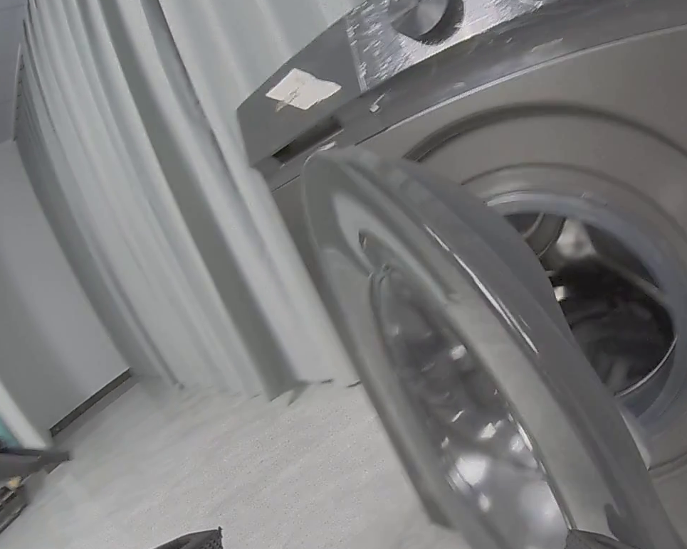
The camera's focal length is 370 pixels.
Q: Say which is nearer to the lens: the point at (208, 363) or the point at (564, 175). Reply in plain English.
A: the point at (564, 175)
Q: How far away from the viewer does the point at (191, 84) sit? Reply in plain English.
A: The depth is 4.0 feet.
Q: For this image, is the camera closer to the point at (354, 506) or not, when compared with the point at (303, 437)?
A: Yes.
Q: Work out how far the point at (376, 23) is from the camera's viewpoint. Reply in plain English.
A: 1.0 feet, roughly.
